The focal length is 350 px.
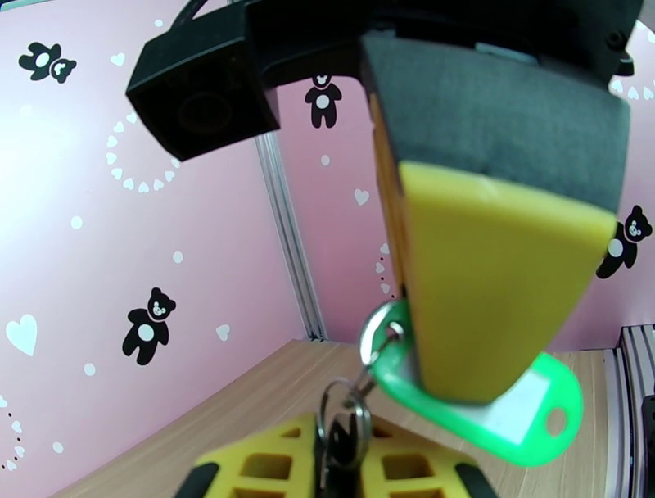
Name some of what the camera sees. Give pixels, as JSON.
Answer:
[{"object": "green key", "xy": [539, 425]}]

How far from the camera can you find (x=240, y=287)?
2.427 ft

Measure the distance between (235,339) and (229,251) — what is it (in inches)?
7.59

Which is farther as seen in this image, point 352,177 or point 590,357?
point 352,177

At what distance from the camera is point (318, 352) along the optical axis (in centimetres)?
73.9

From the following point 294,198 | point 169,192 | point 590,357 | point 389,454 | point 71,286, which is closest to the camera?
point 389,454

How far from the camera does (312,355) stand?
0.726m

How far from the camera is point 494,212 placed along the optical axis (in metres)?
0.036

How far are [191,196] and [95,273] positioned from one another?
0.263 m

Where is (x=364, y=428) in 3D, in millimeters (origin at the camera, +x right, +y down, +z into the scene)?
(6, 39, 70)

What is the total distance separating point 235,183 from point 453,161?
77.0cm

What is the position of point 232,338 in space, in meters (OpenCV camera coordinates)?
(-0.226, 0.177, 0.708)

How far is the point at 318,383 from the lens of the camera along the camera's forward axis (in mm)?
608

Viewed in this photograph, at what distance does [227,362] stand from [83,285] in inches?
13.77

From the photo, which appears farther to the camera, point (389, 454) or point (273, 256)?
point (273, 256)

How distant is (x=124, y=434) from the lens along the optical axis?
0.469 meters

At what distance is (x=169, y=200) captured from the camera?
2.028 feet

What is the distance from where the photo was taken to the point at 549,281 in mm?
38
